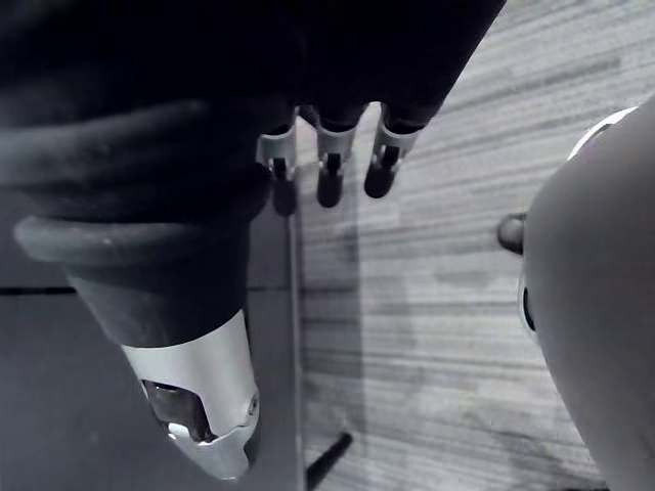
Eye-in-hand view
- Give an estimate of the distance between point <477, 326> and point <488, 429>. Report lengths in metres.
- about 0.175 m
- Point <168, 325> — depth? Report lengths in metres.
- about 0.064 m
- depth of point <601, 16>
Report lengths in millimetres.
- about 475 mm
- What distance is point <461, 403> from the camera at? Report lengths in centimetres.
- about 55.9 cm
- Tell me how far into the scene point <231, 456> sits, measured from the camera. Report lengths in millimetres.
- about 90 mm
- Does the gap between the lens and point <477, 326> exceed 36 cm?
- yes
